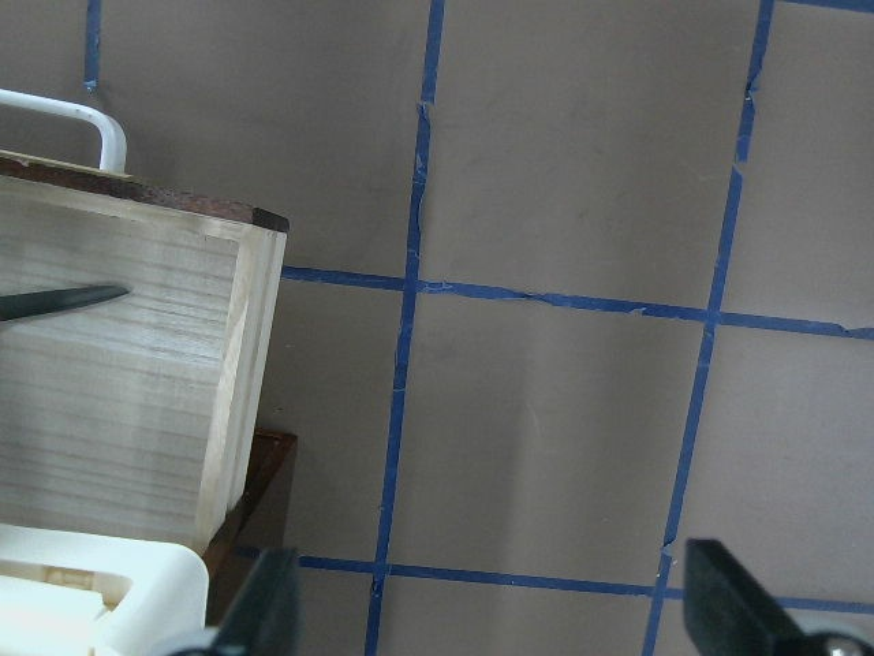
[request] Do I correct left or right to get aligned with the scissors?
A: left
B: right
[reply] A
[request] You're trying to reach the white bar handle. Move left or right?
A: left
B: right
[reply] A
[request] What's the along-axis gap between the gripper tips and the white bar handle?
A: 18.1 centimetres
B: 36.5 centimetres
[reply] A
